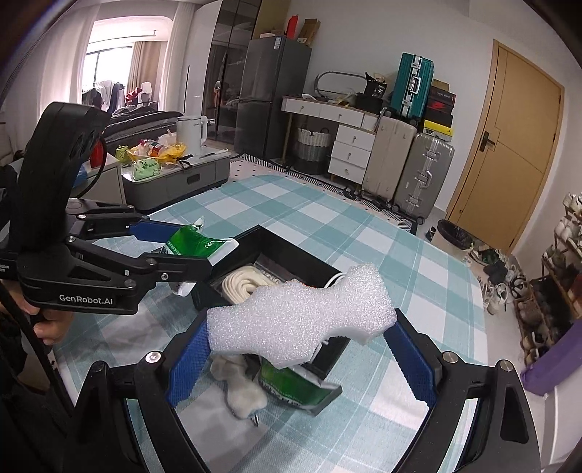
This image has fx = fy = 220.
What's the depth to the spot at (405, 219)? 171.5 centimeters
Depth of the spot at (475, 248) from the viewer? 157.3 centimeters
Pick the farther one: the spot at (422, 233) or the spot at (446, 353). The spot at (422, 233)
